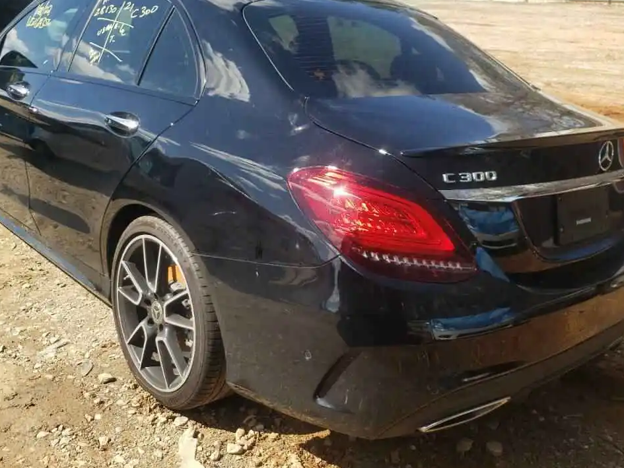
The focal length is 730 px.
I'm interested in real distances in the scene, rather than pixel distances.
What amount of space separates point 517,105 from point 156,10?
1570 millimetres

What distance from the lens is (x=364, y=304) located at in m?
2.13

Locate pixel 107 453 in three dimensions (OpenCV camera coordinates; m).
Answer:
(-0.76, 0.82, 2.72)

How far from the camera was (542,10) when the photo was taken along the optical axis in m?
25.9

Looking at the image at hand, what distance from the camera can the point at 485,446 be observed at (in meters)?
2.79

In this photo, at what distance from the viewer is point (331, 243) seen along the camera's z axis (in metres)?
2.17

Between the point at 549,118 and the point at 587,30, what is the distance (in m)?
18.6

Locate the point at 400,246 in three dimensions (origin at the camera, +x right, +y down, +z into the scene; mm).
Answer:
(259, 37, 2139)

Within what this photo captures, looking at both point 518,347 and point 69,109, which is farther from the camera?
point 69,109

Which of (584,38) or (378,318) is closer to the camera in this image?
(378,318)

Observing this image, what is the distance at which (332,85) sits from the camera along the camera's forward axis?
2.65m

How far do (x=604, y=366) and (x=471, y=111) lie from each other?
1512mm

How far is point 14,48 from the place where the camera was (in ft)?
13.7

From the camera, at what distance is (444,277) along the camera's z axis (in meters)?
2.14

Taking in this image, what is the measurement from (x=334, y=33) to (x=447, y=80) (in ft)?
1.64

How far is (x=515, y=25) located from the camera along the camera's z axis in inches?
830

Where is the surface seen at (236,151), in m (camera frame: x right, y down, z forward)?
(-0.25, -0.28, 2.47)

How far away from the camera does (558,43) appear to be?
54.2 ft

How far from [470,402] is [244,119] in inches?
47.2

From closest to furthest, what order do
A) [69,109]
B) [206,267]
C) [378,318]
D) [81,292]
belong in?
[378,318]
[206,267]
[69,109]
[81,292]

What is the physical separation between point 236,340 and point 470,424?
1.07m

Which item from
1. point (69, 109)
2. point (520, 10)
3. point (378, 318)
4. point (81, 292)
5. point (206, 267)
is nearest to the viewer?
point (378, 318)
